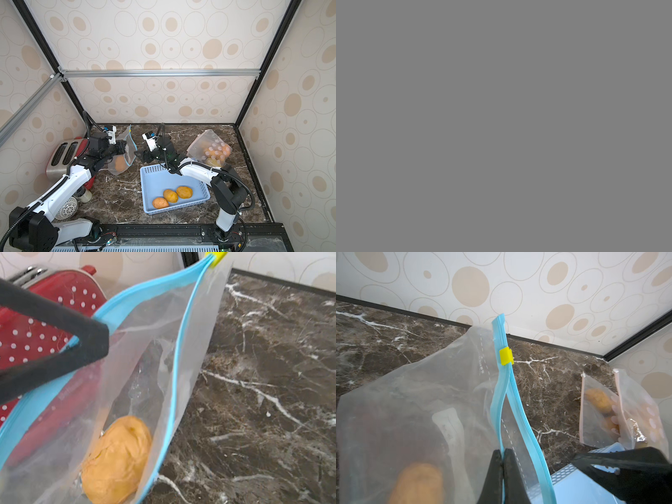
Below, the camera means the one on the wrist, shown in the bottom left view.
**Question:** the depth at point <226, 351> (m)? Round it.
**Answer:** 0.44 m.

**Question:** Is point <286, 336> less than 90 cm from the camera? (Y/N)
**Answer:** Y.

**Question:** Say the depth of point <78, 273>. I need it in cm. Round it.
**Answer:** 37 cm.

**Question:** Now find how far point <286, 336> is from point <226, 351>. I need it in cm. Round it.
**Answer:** 9 cm.

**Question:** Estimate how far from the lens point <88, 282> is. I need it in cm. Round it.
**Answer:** 38 cm.

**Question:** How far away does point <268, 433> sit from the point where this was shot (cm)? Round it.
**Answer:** 34 cm.

